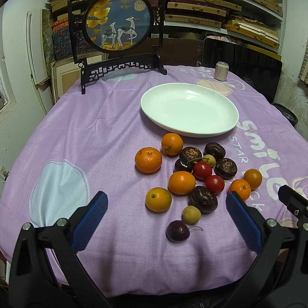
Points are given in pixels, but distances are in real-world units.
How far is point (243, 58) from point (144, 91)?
1.224 meters

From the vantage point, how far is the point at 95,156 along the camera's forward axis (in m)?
0.266

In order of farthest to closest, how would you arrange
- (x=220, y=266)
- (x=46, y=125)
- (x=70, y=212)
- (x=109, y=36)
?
(x=109, y=36), (x=46, y=125), (x=70, y=212), (x=220, y=266)

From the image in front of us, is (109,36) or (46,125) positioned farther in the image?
(109,36)

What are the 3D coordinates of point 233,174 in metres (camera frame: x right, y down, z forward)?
(0.137, 0.037, 0.222)

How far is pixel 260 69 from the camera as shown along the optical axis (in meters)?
0.997

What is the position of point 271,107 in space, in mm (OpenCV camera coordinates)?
(451, -179, 406)

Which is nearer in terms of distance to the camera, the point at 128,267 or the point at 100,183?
the point at 128,267

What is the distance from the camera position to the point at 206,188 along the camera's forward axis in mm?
197

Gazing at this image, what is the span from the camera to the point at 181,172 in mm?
210

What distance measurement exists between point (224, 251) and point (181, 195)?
0.356 ft

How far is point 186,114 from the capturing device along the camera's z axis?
358mm

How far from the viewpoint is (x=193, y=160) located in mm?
238

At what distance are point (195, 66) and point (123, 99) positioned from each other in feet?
3.561

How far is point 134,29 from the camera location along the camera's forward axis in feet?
1.460

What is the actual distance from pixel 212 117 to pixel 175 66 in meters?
0.520

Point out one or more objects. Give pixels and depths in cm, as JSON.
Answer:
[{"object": "drink can", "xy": [221, 70], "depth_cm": 54.1}, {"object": "black carved stand", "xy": [118, 35], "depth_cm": 44.0}]

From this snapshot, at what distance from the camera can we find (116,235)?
0.562 feet
